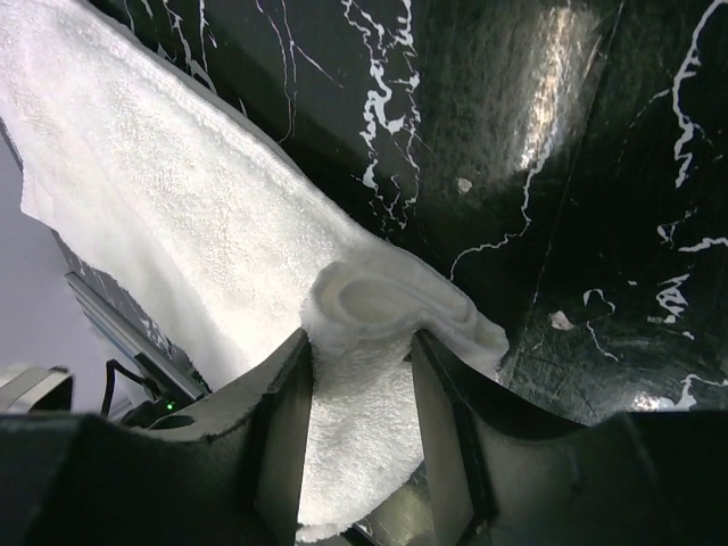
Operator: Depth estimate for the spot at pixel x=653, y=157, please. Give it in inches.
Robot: approximately 3.7 in
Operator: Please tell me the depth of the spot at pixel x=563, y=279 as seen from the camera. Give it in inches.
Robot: approximately 4.8 in
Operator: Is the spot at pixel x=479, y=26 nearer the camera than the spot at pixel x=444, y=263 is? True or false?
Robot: true
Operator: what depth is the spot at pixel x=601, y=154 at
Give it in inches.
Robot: approximately 4.0 in
